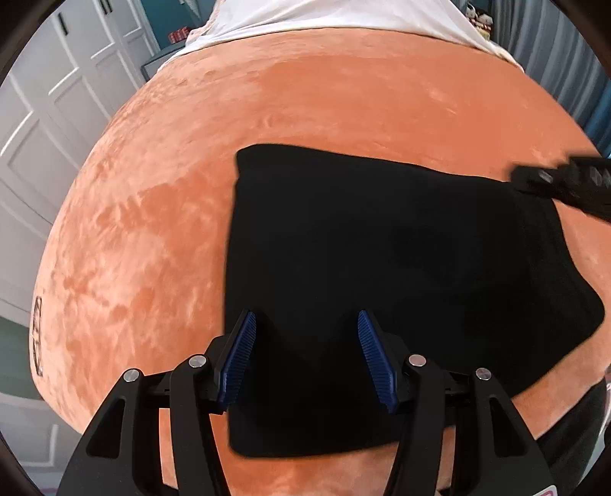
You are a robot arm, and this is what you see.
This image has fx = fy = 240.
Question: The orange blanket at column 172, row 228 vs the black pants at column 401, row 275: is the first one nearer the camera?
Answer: no

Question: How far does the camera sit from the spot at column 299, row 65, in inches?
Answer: Roughly 14.5 in.

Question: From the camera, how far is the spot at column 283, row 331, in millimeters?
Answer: Maybe 150 mm.

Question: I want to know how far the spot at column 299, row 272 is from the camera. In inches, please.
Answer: Estimated at 6.5 in.

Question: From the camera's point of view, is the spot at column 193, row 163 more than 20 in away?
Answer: no

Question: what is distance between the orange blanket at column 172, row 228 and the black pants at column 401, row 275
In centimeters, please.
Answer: Looks like 22.0 cm.

